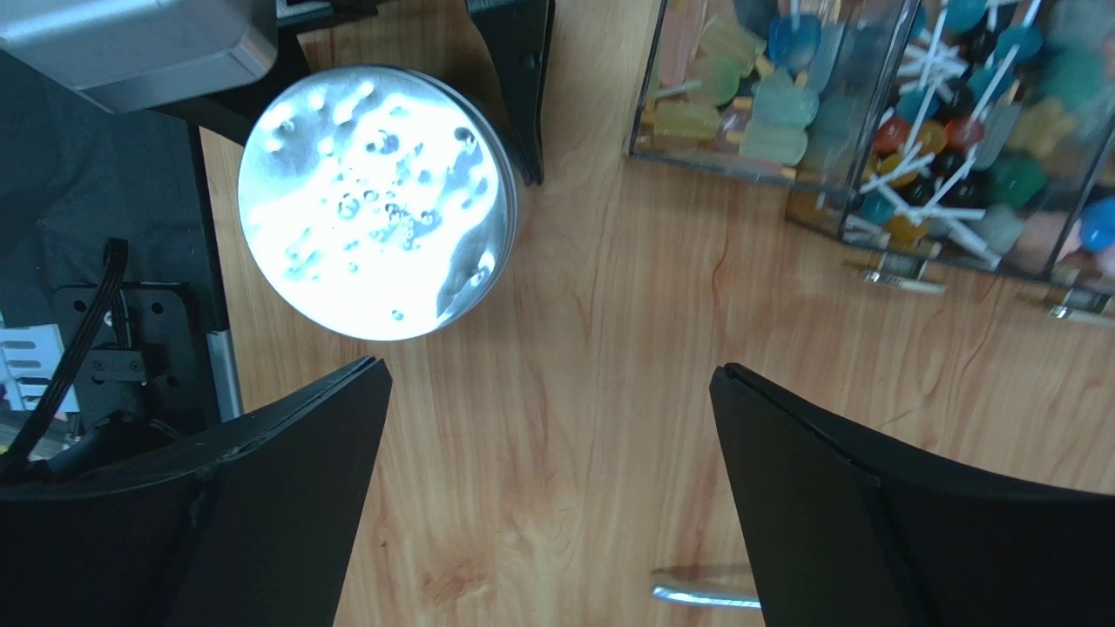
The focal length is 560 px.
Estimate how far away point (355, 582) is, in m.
0.34
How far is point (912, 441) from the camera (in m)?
0.30
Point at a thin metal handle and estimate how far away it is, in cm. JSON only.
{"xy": [686, 593], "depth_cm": 32.6}
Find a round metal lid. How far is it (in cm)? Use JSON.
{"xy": [381, 194], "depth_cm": 17.2}
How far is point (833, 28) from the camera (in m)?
0.23
